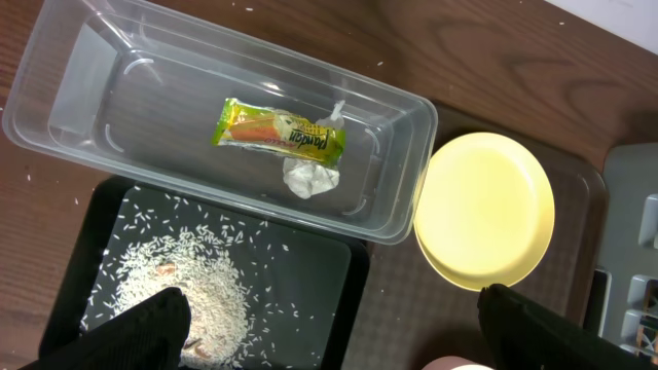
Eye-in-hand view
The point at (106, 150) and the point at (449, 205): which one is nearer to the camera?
The point at (106, 150)

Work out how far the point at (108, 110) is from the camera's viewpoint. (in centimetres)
Approximately 34.4 cm

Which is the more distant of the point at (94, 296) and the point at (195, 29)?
The point at (94, 296)

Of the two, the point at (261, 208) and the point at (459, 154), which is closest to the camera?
The point at (261, 208)

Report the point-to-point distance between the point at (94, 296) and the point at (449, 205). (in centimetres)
Approximately 40.0 cm

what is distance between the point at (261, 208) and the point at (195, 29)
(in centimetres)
Approximately 16.6 cm

